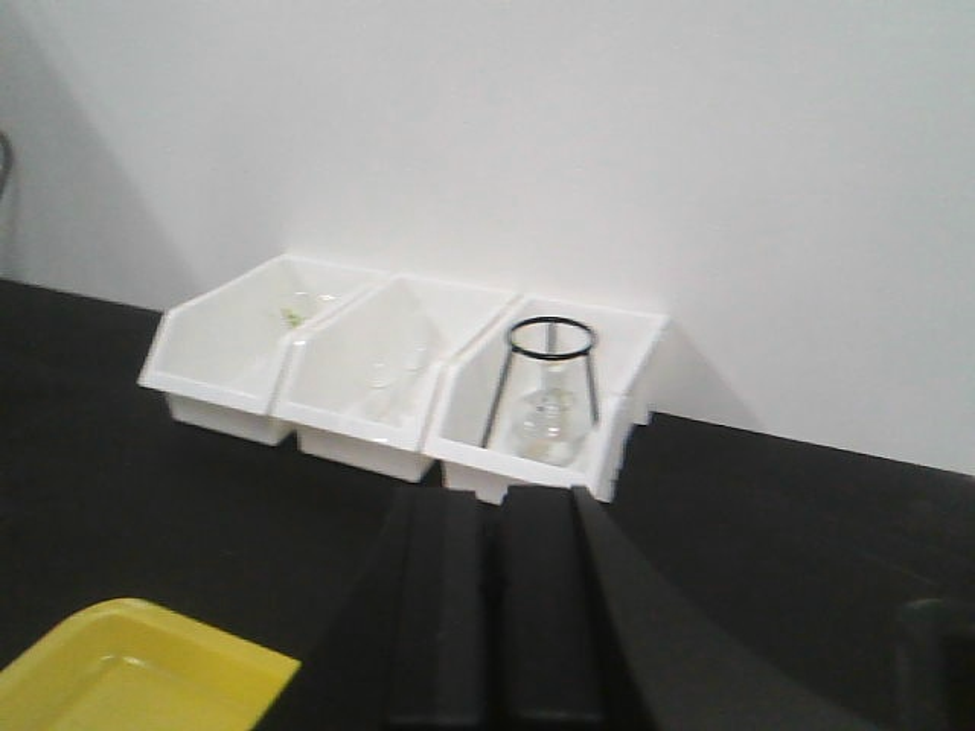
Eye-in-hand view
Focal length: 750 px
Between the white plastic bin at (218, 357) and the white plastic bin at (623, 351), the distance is 0.434 m.
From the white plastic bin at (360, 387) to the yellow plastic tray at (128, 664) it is 0.349 m.
